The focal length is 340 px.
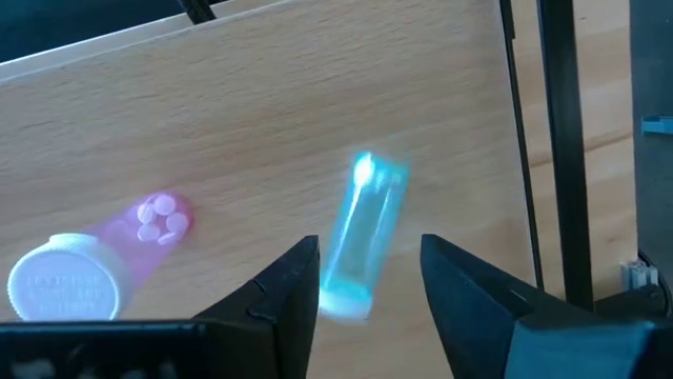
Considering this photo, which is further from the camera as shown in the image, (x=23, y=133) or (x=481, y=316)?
(x=23, y=133)

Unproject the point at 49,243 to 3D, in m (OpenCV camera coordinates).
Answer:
(-0.074, 0.013, 0.085)

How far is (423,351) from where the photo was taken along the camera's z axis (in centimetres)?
17.7

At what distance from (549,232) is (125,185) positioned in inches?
12.82

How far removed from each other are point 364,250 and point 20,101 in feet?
0.490

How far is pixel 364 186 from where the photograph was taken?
0.481 feet

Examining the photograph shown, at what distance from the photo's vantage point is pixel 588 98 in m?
0.298

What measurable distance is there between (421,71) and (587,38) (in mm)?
242

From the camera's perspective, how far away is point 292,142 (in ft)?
0.469

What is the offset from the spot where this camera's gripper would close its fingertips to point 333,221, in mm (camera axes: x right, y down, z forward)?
(-15, -4, 44)

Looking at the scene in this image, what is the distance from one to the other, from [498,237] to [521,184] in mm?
27

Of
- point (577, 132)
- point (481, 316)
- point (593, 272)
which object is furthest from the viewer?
point (593, 272)

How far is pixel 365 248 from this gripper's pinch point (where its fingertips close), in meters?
0.044

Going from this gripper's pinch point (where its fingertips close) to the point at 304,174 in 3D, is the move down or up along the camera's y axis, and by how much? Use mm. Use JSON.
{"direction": "up", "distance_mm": 25}

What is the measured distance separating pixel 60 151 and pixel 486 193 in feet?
0.598

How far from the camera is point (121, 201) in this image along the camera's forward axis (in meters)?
0.144

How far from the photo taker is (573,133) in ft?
0.381

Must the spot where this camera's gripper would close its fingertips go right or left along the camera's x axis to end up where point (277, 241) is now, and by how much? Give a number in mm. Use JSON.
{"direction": "left", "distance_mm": 41}

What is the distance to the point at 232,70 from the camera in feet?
0.439

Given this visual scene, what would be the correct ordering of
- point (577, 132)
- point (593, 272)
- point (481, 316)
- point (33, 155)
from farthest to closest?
point (593, 272)
point (33, 155)
point (577, 132)
point (481, 316)

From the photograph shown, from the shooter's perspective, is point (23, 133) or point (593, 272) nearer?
point (23, 133)

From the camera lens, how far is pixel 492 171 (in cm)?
15.4

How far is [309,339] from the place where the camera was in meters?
0.086

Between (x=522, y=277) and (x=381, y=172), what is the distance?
0.305ft

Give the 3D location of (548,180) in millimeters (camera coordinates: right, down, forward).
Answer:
(184, -9, 305)

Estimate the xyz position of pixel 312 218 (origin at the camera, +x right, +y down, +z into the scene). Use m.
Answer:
(-0.014, 0.013, 0.152)

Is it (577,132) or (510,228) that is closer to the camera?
(577,132)
